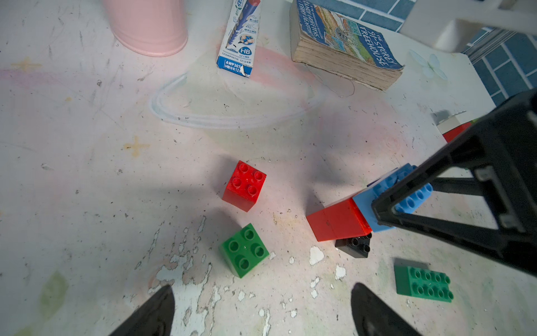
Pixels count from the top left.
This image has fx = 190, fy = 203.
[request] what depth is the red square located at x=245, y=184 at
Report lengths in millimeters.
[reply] Close to 184 mm.
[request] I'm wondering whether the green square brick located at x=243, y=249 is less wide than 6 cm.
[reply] yes
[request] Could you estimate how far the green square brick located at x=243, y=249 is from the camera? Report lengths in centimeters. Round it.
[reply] About 16 cm.
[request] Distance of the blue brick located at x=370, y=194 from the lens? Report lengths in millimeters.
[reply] It's 146 mm away.
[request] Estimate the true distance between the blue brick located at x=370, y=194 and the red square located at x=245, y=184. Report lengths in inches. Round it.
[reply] Straight line: 4 in.
